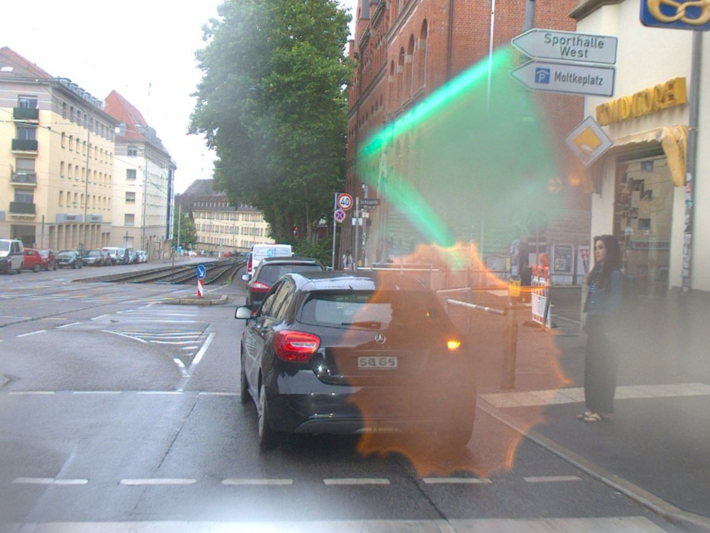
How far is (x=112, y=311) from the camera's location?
1006 inches

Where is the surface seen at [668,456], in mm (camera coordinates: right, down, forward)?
(2416, 1387, 7623)

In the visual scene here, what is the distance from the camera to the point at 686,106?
12793mm

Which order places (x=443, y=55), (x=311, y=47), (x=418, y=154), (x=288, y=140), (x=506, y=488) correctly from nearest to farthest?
(x=506, y=488) < (x=443, y=55) < (x=418, y=154) < (x=288, y=140) < (x=311, y=47)

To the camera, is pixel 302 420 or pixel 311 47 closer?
pixel 302 420

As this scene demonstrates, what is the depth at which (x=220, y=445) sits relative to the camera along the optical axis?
27.5 ft

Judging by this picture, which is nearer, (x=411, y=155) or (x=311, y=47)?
(x=411, y=155)

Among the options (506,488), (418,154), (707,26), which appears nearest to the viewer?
(506,488)

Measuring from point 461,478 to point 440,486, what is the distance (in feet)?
0.81

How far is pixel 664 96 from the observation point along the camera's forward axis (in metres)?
13.0

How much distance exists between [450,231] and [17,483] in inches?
1240

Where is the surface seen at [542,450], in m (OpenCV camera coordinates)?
(1.56, 1.46, 8.28)

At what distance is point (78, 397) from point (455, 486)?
17.0 ft

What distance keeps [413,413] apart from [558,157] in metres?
31.9

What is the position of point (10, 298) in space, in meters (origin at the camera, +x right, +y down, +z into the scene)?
(-10.21, 0.92, 29.96)

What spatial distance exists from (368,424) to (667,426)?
307 cm

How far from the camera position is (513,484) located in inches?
284

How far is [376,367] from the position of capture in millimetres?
7527

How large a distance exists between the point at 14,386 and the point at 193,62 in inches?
2544

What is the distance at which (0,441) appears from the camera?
333 inches

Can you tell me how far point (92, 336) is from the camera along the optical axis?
721 inches

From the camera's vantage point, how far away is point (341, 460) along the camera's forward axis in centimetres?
778
